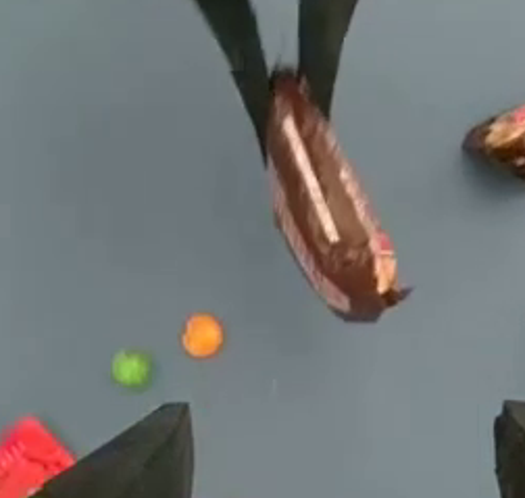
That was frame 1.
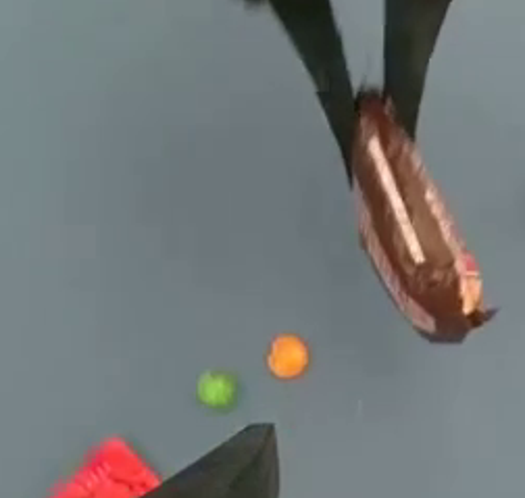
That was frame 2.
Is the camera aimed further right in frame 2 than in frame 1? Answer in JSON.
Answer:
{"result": "no"}
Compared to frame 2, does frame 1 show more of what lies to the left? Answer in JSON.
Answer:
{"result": "no"}
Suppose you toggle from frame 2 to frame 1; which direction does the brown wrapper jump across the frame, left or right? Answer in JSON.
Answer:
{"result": "left"}
